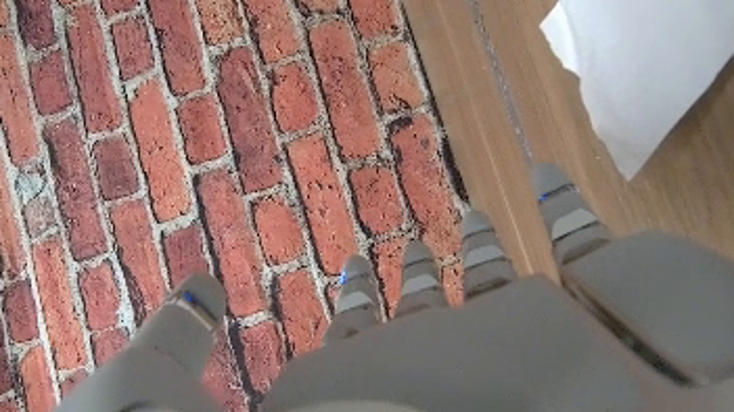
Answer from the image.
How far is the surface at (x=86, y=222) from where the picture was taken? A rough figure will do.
64 centimetres

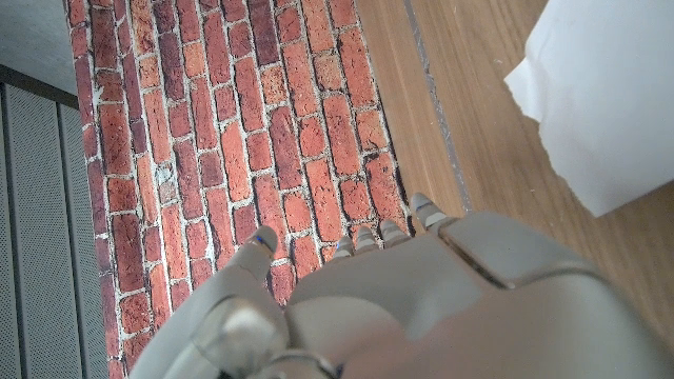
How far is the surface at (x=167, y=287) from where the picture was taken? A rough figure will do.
58 centimetres

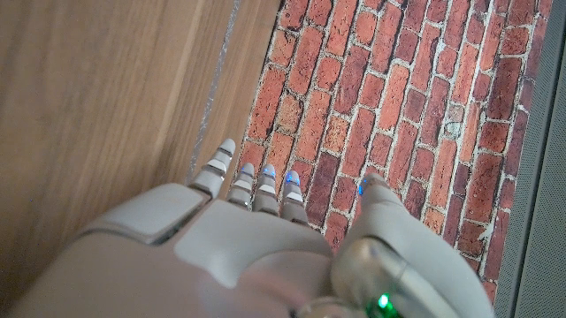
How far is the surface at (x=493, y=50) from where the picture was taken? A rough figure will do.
60 centimetres

